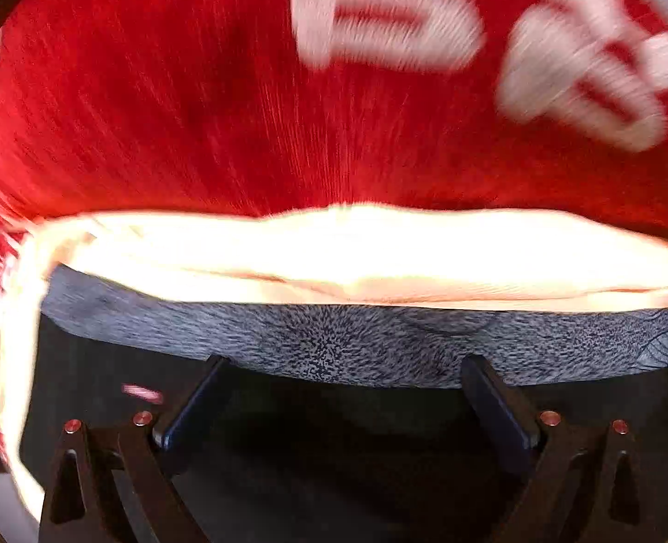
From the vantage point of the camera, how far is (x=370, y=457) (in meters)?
0.097

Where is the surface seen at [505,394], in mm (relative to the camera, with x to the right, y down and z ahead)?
(53, 38, 71)

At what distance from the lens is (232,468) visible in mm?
95

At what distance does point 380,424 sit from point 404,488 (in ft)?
0.101

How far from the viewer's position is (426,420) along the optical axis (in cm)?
10.2

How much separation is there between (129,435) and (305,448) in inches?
2.83

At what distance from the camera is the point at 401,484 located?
0.089 m

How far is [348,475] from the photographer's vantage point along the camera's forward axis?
0.094m

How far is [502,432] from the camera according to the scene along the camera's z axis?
0.067 m

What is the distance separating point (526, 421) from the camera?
59 millimetres

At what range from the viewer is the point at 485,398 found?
0.261 ft

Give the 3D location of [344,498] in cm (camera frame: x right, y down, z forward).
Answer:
(0.3, 9.1, 8.8)

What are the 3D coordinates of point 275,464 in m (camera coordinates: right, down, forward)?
(-0.025, 0.080, 0.097)

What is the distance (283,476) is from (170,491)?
0.067 m

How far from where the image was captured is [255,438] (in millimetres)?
106
